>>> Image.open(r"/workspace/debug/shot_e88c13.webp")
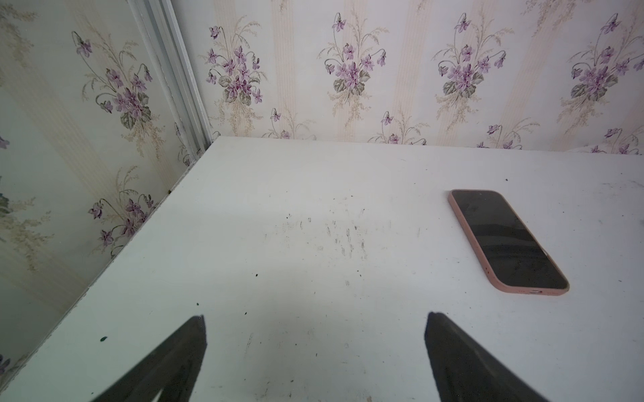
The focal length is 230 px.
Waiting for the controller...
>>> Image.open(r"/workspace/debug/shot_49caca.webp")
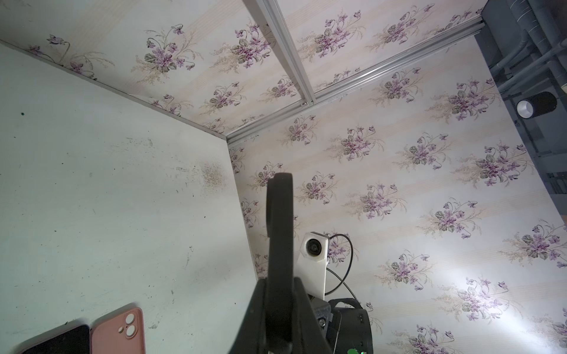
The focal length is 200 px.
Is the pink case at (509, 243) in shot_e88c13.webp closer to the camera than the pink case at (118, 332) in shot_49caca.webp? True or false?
True
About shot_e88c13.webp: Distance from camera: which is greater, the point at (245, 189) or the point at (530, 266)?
The point at (245, 189)
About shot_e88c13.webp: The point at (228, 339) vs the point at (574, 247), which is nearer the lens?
The point at (228, 339)
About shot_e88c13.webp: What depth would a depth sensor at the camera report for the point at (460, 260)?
26.5 centimeters
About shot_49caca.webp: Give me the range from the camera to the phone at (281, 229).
8.4 centimeters
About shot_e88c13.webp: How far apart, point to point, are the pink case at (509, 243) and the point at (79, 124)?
54.9 centimeters
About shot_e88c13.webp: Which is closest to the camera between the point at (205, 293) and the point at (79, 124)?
The point at (205, 293)
